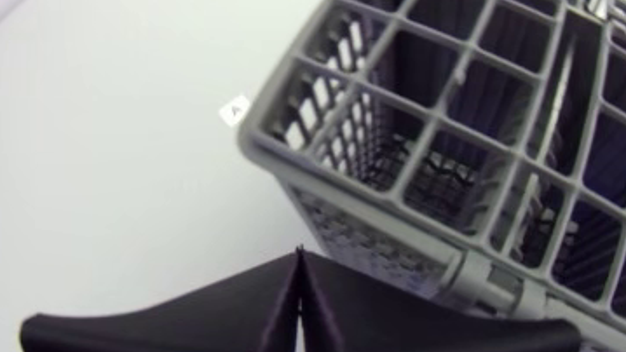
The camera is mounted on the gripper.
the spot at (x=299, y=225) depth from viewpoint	19.4 centimeters
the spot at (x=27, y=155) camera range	24.9 centimeters
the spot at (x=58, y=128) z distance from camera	25.3 centimeters
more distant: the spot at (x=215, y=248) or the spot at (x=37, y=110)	The spot at (x=37, y=110)
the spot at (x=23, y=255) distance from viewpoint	21.4 centimeters
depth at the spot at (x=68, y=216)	22.0 centimeters
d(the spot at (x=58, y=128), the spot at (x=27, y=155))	3.6 centimeters
